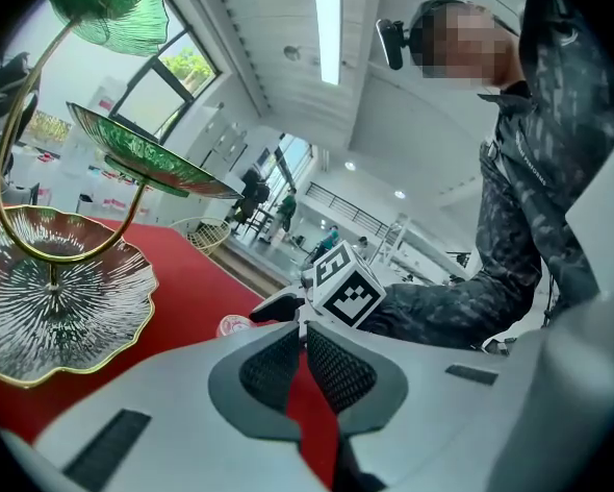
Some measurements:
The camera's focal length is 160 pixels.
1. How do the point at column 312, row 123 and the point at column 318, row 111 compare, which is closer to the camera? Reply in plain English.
Pretty sure it's the point at column 318, row 111.
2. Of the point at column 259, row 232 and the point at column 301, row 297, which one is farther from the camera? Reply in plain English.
The more distant is the point at column 259, row 232.
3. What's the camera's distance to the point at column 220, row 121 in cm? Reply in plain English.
It's about 170 cm away.
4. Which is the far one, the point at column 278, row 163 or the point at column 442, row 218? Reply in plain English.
The point at column 278, row 163 is the more distant one.
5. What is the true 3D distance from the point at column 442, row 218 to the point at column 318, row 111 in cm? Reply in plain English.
I'd say 306 cm.
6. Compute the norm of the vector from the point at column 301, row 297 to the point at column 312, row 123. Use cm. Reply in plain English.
That's roughly 342 cm.
